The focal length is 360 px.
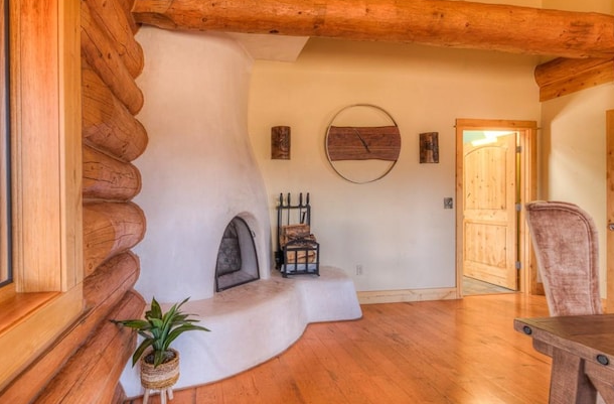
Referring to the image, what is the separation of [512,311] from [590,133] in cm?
206

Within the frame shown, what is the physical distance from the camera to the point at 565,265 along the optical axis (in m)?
1.57

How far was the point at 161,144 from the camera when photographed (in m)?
2.49

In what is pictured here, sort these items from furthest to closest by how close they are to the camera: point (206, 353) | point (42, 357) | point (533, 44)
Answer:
point (533, 44) → point (206, 353) → point (42, 357)

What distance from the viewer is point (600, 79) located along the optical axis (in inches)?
145

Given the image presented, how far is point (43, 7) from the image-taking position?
3.46 ft

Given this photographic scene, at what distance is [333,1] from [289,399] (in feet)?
8.43

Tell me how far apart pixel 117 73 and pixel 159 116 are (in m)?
0.65

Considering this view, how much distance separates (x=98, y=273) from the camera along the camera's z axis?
170 centimetres

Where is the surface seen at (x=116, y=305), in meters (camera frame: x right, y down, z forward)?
(-1.04, 0.57, 1.94)

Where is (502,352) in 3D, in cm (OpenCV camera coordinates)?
(150, 115, 276)

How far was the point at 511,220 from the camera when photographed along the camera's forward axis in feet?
15.2

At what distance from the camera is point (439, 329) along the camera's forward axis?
127 inches

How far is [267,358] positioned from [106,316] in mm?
1225

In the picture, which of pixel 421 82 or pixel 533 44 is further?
pixel 421 82

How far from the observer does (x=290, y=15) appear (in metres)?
2.44

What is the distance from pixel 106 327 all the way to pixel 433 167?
3628 mm

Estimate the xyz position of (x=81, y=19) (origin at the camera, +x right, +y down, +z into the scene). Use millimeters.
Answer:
(-831, -669, 1317)

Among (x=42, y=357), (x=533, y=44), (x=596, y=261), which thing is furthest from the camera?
(x=533, y=44)

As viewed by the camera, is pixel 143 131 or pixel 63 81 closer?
pixel 63 81

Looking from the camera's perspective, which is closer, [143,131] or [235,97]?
[143,131]

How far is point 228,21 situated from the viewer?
7.91 ft

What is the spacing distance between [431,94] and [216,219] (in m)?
2.95
